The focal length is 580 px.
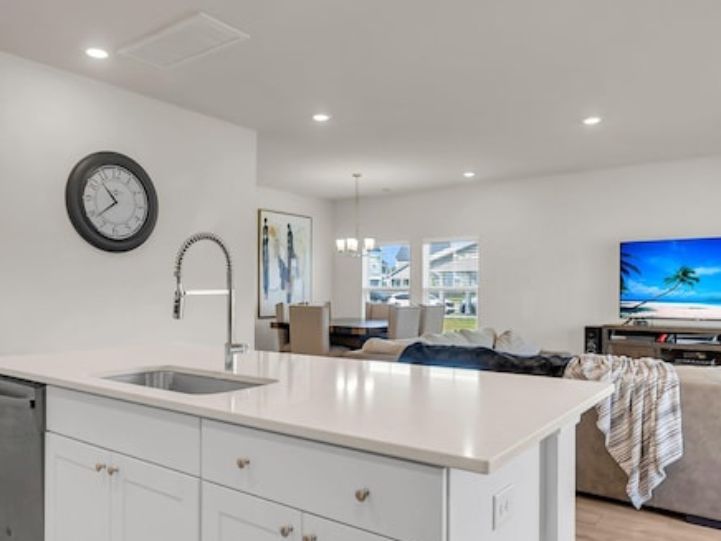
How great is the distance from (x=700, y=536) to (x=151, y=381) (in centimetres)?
262

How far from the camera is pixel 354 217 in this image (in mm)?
8953

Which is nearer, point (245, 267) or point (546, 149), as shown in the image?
point (245, 267)

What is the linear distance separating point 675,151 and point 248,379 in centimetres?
563

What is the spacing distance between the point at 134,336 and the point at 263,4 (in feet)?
8.09

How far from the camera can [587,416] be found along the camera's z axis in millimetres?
3201

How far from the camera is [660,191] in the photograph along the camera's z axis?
21.5ft

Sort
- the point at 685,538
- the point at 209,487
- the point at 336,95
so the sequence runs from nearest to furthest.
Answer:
the point at 209,487 → the point at 685,538 → the point at 336,95

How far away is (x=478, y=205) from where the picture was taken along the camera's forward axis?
25.5ft

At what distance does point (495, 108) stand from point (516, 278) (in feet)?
10.7

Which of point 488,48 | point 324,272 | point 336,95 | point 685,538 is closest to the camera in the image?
point 685,538

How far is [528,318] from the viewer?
731 centimetres

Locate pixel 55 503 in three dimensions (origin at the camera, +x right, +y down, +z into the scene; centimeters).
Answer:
(-106, 81, 197)

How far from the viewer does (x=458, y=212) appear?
7.95 metres

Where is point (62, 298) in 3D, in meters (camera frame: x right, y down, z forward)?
(-1.94, 0.18, 3.68)

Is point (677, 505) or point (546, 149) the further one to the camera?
point (546, 149)

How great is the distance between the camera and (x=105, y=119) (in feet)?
13.0

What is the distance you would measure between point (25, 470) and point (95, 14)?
7.34 feet

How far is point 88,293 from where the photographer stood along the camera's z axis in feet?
12.6

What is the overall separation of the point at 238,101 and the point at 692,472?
12.1 ft

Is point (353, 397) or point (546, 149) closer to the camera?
point (353, 397)

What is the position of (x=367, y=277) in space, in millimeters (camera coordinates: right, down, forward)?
(101, 103, 8909)

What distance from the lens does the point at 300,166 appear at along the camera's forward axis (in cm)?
665
